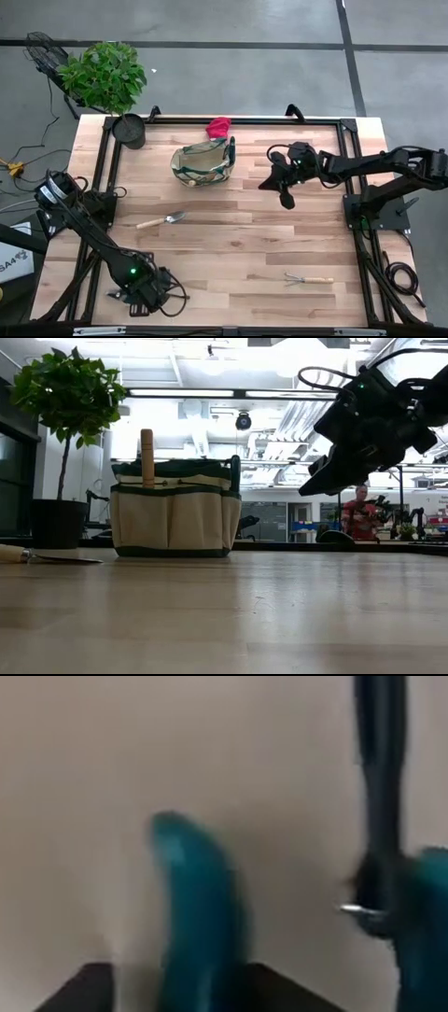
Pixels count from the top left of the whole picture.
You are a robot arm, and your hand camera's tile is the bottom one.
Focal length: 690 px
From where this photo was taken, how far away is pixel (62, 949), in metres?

approx. 0.091 m

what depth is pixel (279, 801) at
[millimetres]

approx. 93 mm

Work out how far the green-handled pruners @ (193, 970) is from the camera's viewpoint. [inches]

approx. 3.6 in

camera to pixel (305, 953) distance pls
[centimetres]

approx. 10.2 cm

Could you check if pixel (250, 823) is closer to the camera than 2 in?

no

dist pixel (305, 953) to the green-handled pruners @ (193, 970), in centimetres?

approx. 1.9 cm

